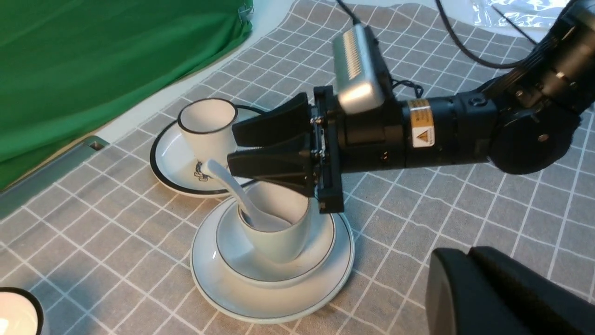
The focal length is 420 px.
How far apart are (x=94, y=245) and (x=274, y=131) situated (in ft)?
0.943

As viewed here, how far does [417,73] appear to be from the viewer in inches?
29.02

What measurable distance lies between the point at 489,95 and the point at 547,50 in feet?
0.158

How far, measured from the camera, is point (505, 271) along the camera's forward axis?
0.097 meters

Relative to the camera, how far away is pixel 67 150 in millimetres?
622

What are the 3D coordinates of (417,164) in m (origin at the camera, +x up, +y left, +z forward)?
(0.006, -0.092, 0.328)

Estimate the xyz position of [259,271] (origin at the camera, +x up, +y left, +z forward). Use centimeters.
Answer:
(-10.4, 4.2, 44.4)

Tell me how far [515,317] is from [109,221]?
52.1cm

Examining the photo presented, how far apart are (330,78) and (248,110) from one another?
7.00 inches

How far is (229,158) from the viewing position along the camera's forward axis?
331mm

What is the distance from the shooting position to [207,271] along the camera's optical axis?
448 mm

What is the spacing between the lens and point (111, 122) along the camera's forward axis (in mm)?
671

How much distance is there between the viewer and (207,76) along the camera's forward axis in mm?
759

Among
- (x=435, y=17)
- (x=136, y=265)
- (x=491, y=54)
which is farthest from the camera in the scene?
(x=435, y=17)

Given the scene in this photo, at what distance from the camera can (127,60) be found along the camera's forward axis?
2.199ft

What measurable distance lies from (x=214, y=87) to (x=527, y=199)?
20.13 inches

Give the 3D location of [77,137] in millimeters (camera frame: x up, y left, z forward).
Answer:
(52, 333, 635)

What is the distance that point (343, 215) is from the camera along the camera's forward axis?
19.30 inches

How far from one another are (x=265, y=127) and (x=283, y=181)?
0.175ft

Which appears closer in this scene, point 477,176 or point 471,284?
point 471,284

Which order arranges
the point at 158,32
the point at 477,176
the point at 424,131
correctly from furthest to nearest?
the point at 158,32, the point at 477,176, the point at 424,131

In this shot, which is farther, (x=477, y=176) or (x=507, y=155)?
(x=477, y=176)

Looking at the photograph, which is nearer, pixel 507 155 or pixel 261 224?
pixel 507 155
